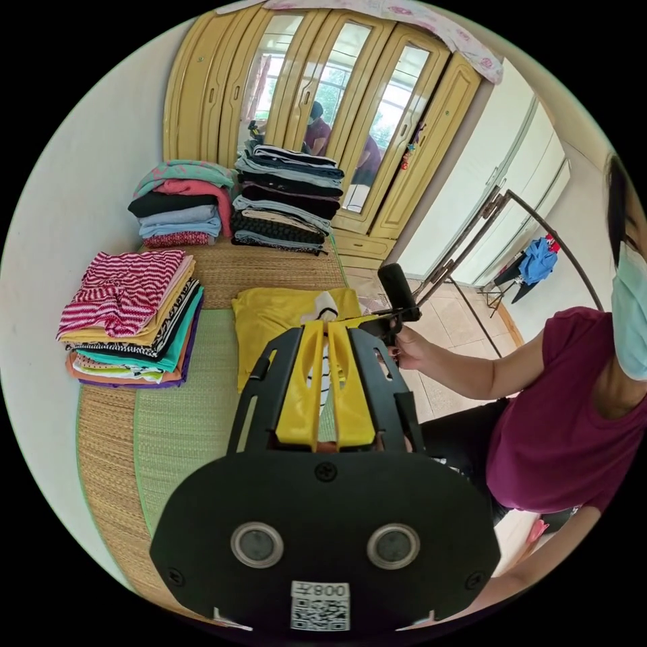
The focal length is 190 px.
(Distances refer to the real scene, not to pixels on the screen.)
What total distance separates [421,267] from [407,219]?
0.958 m

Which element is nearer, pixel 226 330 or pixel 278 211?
pixel 226 330

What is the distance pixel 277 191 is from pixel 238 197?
0.230 m

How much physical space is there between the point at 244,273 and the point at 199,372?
0.606 m

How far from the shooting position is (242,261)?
106.0 cm

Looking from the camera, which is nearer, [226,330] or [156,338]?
[156,338]

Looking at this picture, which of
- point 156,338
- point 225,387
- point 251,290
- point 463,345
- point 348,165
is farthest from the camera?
point 463,345

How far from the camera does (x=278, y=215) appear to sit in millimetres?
1023

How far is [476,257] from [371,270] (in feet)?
8.241

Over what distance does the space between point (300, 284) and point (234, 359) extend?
1.831 feet

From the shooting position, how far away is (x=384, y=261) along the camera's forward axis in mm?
2662

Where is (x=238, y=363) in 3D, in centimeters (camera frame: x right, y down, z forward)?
(-35.8, 13.9, 73.2)

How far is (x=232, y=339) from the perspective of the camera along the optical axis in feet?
2.616

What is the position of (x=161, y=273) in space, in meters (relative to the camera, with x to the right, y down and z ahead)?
(-0.596, -0.203, 0.517)

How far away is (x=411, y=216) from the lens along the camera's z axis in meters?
2.129

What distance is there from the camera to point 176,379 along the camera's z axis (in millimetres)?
577

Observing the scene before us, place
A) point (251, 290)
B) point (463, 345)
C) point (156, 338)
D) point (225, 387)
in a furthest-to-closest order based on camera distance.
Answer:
point (463, 345), point (251, 290), point (225, 387), point (156, 338)

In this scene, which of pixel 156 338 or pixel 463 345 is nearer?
pixel 156 338

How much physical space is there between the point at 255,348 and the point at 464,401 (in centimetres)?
251.9

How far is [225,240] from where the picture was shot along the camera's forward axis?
1.125 meters

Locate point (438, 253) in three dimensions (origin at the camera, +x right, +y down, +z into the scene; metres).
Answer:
(1.821, -1.234, 2.593)

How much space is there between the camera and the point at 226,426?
60.6 cm

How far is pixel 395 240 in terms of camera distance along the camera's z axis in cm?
241.5
